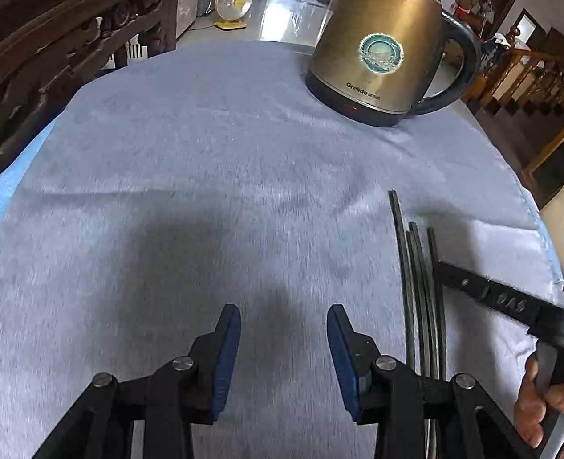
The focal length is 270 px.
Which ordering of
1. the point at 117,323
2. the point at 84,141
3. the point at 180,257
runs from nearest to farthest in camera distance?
1. the point at 117,323
2. the point at 180,257
3. the point at 84,141

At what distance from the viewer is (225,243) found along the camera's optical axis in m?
0.201

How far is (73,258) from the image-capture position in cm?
16.3

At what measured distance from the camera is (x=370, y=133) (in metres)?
0.320

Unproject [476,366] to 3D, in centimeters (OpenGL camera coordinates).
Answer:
(19.1, -13.1, -19.1)

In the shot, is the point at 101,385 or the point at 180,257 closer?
the point at 101,385

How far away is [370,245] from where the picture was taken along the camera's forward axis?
0.231m

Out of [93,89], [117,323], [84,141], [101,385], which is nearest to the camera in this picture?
[101,385]

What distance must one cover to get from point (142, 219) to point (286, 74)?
29.2 cm

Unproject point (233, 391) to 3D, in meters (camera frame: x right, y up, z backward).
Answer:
(-0.031, -0.103, -0.149)

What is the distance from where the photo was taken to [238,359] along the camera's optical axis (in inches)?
6.35

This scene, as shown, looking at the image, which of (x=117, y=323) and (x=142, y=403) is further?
(x=117, y=323)

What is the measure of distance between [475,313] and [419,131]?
0.274m

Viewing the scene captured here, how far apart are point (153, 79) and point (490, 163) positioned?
582mm

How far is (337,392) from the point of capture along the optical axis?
0.532ft

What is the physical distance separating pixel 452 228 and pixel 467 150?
0.226 metres

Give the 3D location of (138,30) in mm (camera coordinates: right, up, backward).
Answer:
(-302, 427, -407)

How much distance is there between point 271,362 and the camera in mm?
165

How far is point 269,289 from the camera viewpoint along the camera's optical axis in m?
0.191

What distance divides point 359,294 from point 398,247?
67 mm

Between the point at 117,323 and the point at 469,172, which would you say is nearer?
the point at 117,323

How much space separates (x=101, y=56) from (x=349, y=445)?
0.597 m

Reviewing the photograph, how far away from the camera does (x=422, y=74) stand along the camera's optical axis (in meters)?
0.280
